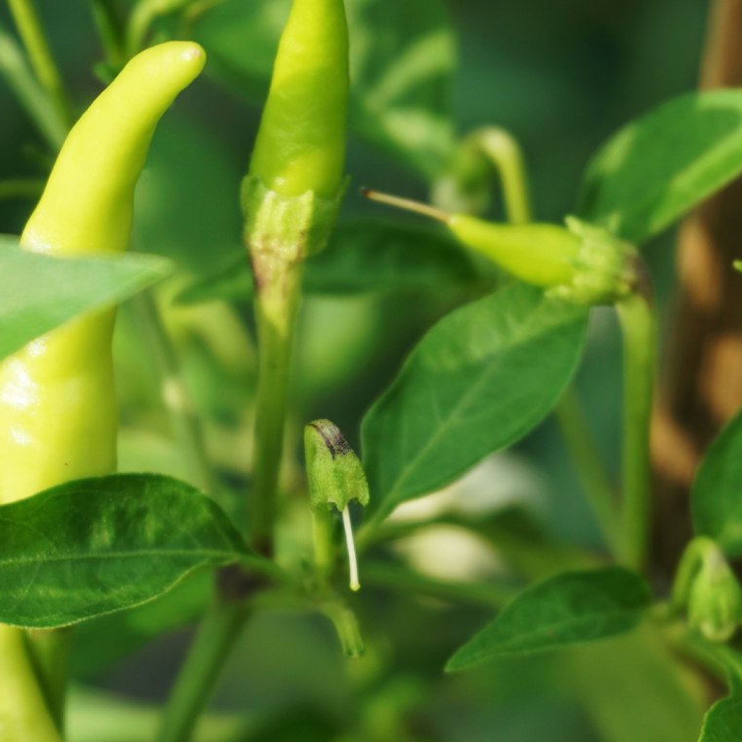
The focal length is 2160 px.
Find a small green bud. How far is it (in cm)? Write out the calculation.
Position in the image: (333, 489)
Endpoints: (325, 420), (352, 590)
Apparent span = sqrt((352 - 325)^2 + (590 - 420)^2) = 172 px
True span: about 1.7 cm
Distance = focal length * true span / apparent span = 2160 * 1.7 / 172 = 21.3 cm
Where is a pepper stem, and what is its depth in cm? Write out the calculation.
Position in the image: (271, 391)
Endpoints: (261, 551), (281, 264)
Apparent span = sqrt((281 - 261)^2 + (551 - 264)^2) = 288 px
True span: about 3.0 cm
Distance = focal length * true span / apparent span = 2160 * 3.0 / 288 = 22.5 cm
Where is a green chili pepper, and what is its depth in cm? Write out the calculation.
Position in the image: (75, 355)
Endpoints: (19, 497), (142, 53)
Apparent span = sqrt((142 - 19)^2 + (497 - 53)^2) = 461 px
True span: about 4.6 cm
Distance = focal length * true span / apparent span = 2160 * 4.6 / 461 = 21.6 cm
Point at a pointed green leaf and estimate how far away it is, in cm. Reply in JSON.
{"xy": [66, 551], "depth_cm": 21.0}
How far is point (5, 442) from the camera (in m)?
0.218
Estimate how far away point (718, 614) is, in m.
0.236
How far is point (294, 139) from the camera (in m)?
0.215
